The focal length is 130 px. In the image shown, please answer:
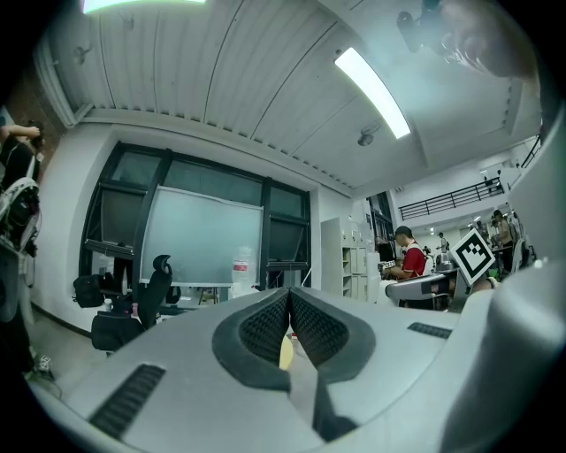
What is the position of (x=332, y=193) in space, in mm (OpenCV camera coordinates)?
(1018, -687, 2720)

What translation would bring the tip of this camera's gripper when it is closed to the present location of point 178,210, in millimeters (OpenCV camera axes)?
(-1389, -253, 1360)

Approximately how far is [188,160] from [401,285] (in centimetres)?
239.7

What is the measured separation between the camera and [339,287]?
177.9cm

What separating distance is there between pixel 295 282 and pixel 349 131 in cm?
273.8

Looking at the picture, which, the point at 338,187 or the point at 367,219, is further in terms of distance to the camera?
the point at 367,219

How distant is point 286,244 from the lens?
241.4cm

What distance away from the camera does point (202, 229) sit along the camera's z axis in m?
1.607

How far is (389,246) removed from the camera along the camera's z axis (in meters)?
3.413

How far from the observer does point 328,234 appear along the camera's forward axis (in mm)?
2113

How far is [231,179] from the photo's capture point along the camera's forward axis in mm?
2012

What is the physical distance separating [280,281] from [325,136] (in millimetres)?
2620

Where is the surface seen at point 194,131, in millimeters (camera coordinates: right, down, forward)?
(-1181, -1235, 1339)

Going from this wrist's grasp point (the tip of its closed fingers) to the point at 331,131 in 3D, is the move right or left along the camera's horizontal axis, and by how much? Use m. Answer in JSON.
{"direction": "right", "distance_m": 0.640}

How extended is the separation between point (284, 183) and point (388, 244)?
357.4 cm

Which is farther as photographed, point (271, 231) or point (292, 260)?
point (292, 260)

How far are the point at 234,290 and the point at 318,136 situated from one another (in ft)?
7.175

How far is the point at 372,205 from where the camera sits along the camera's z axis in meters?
4.543

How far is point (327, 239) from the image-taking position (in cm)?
211.6

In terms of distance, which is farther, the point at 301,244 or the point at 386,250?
the point at 386,250

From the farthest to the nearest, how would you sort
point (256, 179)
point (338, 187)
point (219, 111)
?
point (338, 187), point (256, 179), point (219, 111)

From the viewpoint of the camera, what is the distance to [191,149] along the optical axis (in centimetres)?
147.8

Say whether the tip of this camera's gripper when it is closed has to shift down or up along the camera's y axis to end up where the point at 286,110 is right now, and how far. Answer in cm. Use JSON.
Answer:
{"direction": "up", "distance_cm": 144.2}

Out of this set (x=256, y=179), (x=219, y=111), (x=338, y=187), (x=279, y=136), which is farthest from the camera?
(x=338, y=187)

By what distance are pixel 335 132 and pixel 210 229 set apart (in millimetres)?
2189

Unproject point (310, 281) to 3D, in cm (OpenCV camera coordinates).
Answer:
(46.7, 99.5, 223.0)

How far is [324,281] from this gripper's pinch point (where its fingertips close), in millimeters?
2194
